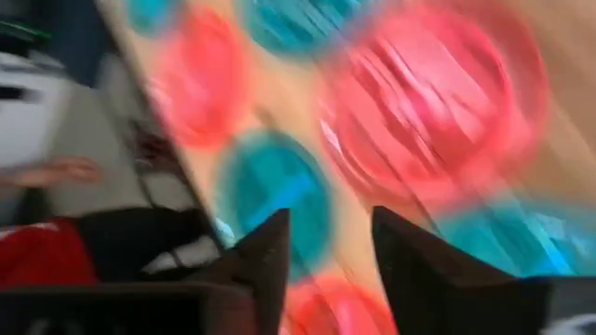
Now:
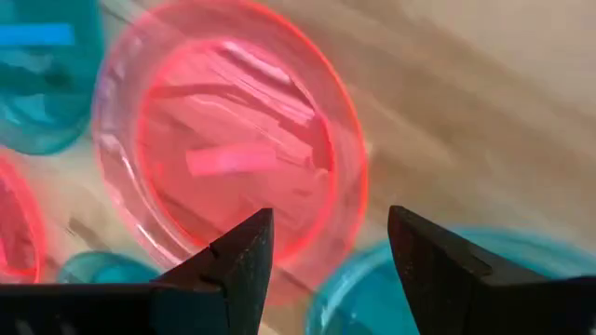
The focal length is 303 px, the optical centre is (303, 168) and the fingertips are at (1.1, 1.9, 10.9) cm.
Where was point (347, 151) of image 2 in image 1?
[517, 130]
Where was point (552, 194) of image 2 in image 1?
out of view
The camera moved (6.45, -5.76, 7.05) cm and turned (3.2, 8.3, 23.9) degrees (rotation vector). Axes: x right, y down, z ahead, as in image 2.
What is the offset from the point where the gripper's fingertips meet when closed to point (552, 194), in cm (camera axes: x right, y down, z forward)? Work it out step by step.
Match in image 1: out of view, so can't triangulate
Depth ≈ 11.9 cm
Right of the camera = (x − centre x) × depth / focal length = (552 − 303) × 11.9 / 303 = 9.8 cm
Down from the camera = (y − centre y) × depth / focal length = (194 − 168) × 11.9 / 303 = 1.0 cm
From the fingertips = (right, down, depth) − fingertips = (9.8, 1.0, 11.9) − (1.1, 1.9, 10.9) = (8.7, -0.9, 1.0) cm
Between the fingers? no
